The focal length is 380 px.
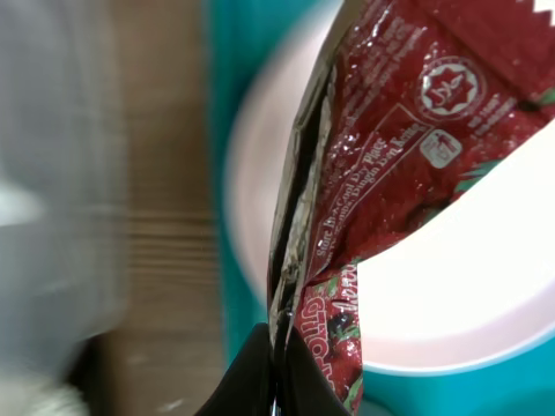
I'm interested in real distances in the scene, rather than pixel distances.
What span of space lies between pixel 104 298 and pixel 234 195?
0.09 m

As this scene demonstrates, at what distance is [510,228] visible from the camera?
0.606 ft

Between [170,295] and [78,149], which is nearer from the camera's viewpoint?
[78,149]

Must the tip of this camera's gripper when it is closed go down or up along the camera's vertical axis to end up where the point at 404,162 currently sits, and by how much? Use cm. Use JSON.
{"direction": "up", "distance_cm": 4.4}

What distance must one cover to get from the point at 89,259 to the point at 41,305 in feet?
0.14

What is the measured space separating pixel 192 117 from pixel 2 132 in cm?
8.9

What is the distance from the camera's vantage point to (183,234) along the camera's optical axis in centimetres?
19.3

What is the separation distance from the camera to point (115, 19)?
0.16m

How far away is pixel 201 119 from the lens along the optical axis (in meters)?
0.17

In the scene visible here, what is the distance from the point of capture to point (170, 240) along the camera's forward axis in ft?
0.64

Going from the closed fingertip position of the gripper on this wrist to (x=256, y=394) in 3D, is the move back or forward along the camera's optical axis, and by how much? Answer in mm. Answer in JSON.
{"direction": "back", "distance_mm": 34}

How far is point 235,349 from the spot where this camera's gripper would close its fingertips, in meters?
0.12

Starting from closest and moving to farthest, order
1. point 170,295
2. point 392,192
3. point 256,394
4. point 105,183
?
1. point 256,394
2. point 392,192
3. point 105,183
4. point 170,295

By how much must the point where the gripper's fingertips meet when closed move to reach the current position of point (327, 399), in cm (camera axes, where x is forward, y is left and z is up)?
(-3.6, -0.9, 0.4)

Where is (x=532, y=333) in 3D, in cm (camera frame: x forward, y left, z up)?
(18.5, -12.6, -6.2)

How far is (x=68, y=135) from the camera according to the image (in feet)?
0.56

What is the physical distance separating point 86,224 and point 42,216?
0.02 metres

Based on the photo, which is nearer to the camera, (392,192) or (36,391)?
(392,192)

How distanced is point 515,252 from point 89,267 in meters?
0.22

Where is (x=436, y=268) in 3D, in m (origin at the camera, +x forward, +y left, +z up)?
(0.193, -0.082, -0.031)

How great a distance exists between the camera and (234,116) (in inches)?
6.84

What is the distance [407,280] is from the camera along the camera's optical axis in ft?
0.64

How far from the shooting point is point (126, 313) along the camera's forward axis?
20.8 centimetres

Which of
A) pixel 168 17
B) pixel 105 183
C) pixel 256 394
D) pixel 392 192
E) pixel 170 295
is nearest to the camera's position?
pixel 256 394

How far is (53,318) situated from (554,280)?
26.4cm

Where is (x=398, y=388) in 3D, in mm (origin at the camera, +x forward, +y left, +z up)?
(221, -72, -107)

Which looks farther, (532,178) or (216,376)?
(216,376)
